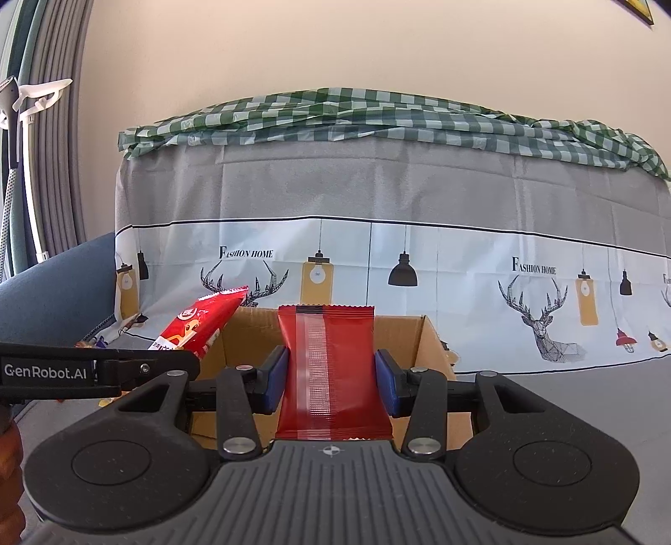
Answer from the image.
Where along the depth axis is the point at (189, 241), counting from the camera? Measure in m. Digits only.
0.62

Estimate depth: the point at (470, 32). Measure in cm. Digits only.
59

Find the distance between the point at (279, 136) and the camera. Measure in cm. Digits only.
58

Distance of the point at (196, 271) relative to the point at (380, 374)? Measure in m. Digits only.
0.59

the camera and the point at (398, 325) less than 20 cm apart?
no

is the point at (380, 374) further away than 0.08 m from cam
yes

